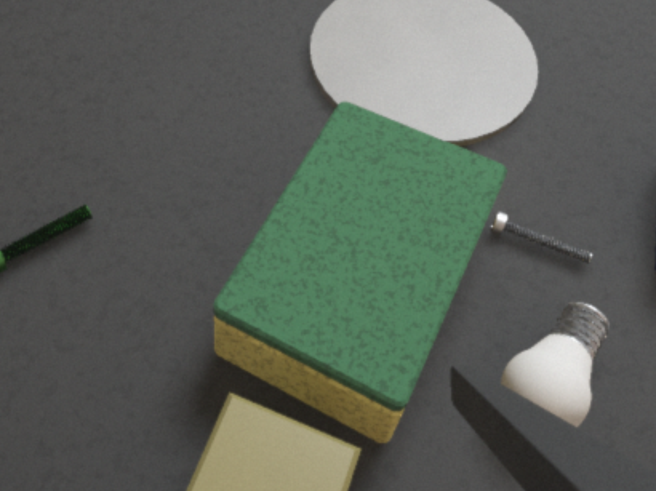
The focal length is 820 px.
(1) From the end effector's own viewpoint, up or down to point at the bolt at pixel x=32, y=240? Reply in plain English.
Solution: The gripper should go up.
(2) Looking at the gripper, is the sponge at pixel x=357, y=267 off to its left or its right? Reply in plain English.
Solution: For the sponge at pixel x=357, y=267, it's right.
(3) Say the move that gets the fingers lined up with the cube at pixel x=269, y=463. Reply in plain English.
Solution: Translate 0.6 inches right and 1.2 inches down.
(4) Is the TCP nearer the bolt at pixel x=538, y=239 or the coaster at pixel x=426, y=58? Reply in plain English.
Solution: The bolt.
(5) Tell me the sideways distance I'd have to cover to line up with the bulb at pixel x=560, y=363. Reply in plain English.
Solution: 3.9 inches right to line up with the bulb at pixel x=560, y=363.
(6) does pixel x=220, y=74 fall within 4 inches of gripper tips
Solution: no
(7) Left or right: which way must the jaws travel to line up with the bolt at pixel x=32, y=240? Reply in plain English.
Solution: Left!
